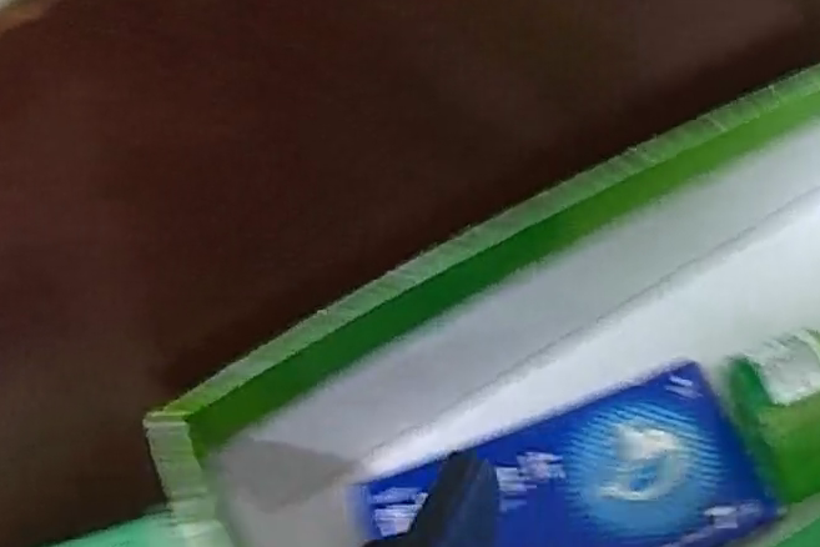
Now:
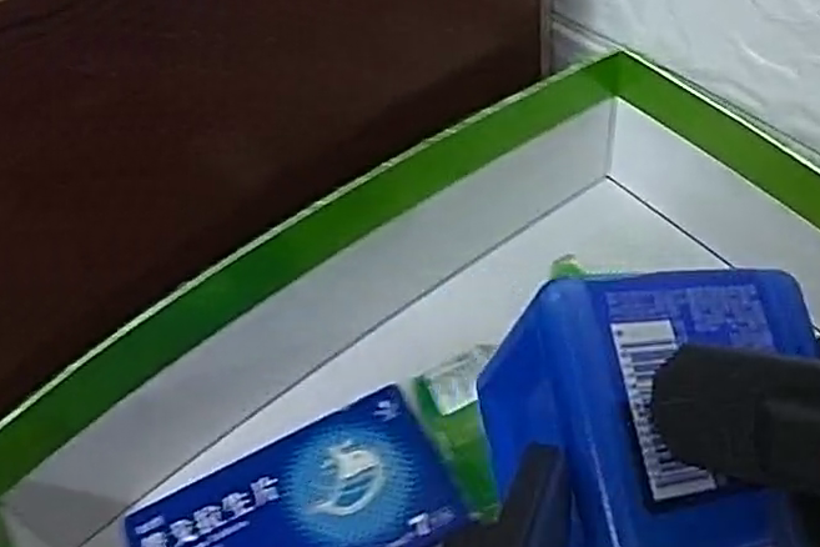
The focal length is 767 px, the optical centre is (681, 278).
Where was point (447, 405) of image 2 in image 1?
[781, 392]
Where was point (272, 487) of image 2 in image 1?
[554, 464]
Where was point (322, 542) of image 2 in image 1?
[608, 530]
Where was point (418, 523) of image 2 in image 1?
[719, 516]
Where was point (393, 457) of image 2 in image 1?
[695, 441]
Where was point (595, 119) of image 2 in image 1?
out of view
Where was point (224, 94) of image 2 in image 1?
[558, 22]
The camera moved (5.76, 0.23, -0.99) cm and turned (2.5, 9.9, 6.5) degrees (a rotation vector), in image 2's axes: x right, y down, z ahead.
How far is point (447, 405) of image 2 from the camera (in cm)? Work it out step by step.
In image 1: (781, 392)
Lens distortion: too large to triangulate
Estimated depth: about 19.6 cm
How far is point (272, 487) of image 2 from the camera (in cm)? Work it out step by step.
In image 1: (554, 464)
Lens distortion: too large to triangulate
Estimated depth: about 19.6 cm
